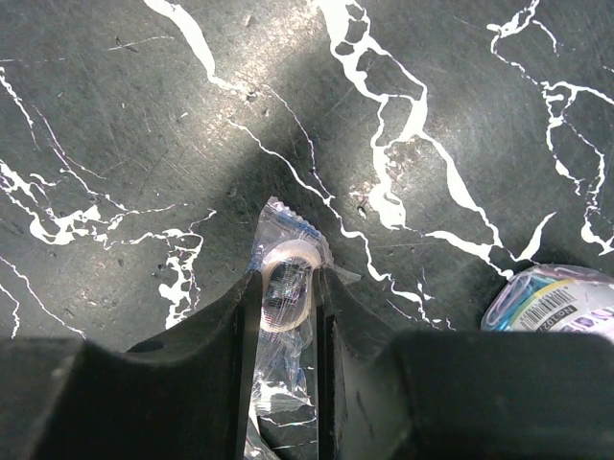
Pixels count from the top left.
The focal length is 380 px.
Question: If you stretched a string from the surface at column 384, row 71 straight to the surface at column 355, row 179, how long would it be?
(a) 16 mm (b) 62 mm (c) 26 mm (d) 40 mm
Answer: d

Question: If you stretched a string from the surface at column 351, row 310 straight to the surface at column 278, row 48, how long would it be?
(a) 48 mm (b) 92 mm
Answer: b

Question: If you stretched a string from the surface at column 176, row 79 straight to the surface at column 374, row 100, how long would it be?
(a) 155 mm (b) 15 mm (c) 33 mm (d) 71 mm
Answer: d

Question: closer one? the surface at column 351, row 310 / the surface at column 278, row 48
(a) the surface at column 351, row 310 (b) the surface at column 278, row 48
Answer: a

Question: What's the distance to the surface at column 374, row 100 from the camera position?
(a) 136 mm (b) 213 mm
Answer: a

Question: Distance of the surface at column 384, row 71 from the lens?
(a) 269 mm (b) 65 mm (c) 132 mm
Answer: c

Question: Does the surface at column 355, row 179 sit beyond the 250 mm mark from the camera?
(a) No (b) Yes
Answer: a

